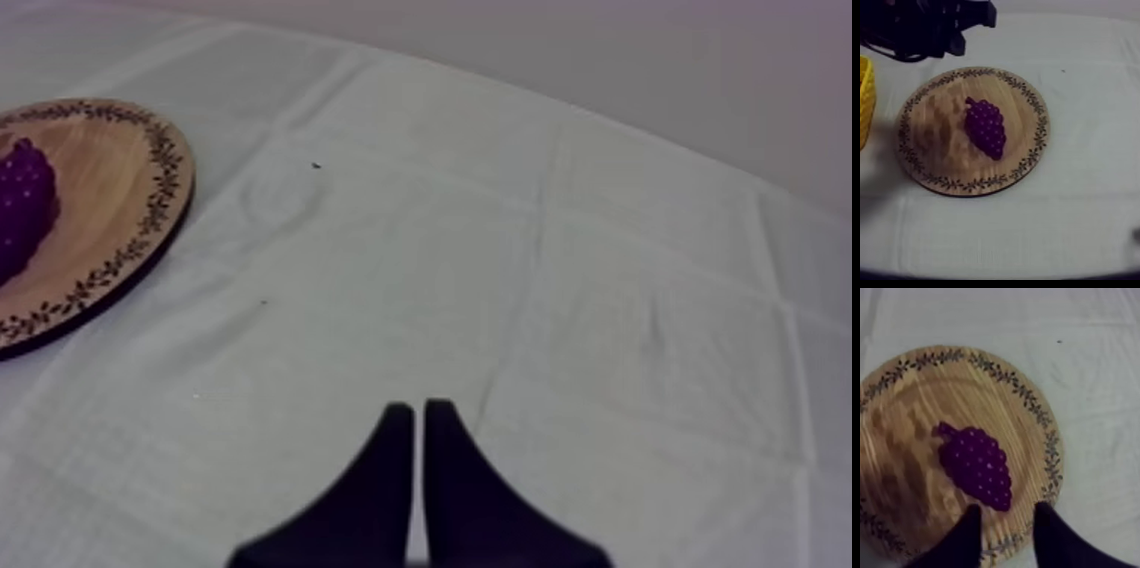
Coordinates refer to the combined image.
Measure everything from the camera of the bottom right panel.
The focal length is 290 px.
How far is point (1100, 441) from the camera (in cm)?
45.4
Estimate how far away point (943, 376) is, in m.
0.42
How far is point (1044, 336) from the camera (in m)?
0.48
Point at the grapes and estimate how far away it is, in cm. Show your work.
Pixel: (974, 465)
Edge pixels: (934, 431), (1010, 489)
Size in the image = √((1010 − 934)² + (489 − 431)²) = 96 px
Actual size ≈ 13.5 cm
Distance = focal length × actual size ÷ size in the image = 290 × 13.5 ÷ 96 = 40.8 cm
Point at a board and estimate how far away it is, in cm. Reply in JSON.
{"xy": [902, 437], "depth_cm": 39.2}
